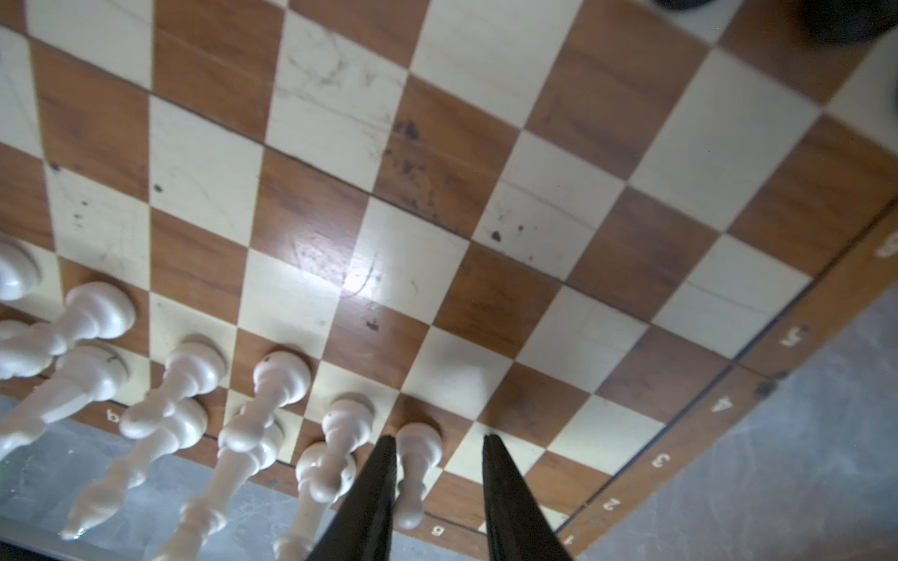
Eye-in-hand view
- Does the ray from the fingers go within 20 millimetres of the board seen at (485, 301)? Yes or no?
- no
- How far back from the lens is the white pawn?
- about 90 millimetres
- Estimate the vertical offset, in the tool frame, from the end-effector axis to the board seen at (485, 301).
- 44 millimetres up
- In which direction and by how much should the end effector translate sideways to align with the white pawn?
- 6 millimetres to the left
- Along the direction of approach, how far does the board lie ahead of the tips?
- about 9 millimetres
